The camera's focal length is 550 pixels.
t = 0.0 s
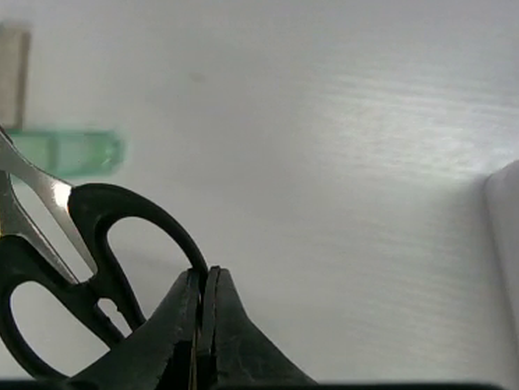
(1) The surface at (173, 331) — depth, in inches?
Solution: ~3.8 in
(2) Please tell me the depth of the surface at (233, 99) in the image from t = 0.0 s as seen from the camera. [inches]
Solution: ~10.9 in
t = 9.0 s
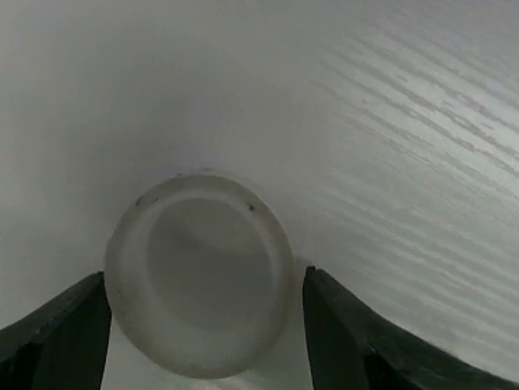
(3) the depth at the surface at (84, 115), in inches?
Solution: ~6.0 in
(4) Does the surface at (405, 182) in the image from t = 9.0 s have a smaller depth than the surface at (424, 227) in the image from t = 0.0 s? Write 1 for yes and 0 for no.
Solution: 1
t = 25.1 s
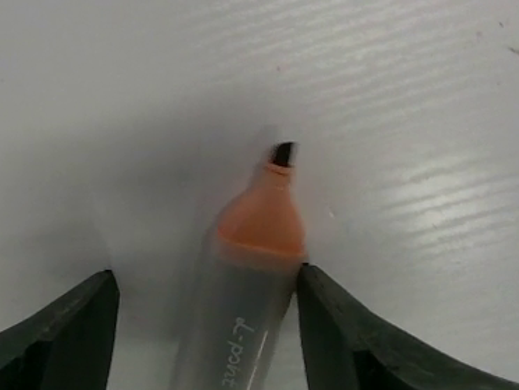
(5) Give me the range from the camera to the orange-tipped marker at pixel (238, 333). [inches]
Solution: ~5.8 in
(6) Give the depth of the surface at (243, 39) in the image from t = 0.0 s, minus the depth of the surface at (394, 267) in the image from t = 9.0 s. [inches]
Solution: 4.9 in
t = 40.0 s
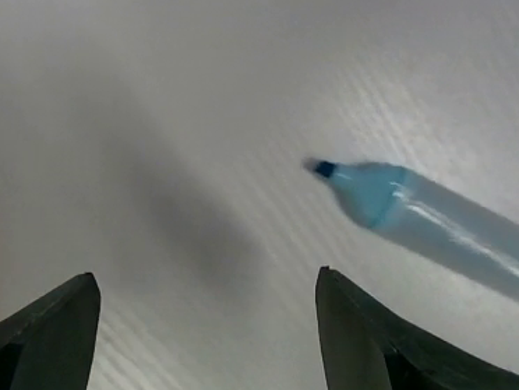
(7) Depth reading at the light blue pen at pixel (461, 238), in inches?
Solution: ~7.4 in
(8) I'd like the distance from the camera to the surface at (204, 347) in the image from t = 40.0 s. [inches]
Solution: ~7.5 in
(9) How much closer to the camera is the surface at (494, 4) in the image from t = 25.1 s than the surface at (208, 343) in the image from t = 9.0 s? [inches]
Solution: 0.8 in
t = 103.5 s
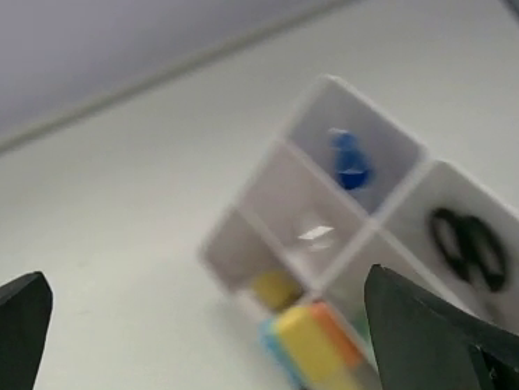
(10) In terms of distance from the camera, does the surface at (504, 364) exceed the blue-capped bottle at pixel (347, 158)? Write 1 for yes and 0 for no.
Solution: 0
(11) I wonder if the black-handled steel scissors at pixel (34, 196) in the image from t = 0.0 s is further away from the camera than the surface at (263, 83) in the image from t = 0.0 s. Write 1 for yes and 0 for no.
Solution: 0
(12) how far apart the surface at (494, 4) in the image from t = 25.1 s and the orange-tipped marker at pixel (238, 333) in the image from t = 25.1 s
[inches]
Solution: ~4.0 in
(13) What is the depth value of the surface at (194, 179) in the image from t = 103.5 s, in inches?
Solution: ~20.7 in
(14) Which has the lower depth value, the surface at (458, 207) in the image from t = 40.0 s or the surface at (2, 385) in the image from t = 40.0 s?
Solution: the surface at (2, 385) in the image from t = 40.0 s
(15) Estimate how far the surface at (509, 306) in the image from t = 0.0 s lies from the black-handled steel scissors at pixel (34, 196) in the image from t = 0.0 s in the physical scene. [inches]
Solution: ~8.3 in
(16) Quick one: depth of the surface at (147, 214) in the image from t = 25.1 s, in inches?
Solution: ~5.7 in
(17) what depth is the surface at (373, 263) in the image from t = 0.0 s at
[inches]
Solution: ~10.3 in
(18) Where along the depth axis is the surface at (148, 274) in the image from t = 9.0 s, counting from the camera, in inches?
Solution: ~6.0 in
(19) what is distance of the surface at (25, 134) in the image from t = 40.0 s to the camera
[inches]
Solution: ~6.9 in
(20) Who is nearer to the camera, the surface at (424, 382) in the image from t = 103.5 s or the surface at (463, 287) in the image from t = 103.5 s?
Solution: the surface at (424, 382) in the image from t = 103.5 s
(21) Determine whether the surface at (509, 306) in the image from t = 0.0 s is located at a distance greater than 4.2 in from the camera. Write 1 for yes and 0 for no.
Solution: 1
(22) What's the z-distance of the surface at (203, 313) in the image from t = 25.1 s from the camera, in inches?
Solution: ~5.9 in
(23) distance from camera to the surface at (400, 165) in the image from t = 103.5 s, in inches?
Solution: ~13.1 in
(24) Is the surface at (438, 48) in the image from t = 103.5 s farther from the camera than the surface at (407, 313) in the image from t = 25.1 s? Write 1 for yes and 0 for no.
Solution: 1
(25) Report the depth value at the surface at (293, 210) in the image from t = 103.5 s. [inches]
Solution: ~16.1 in
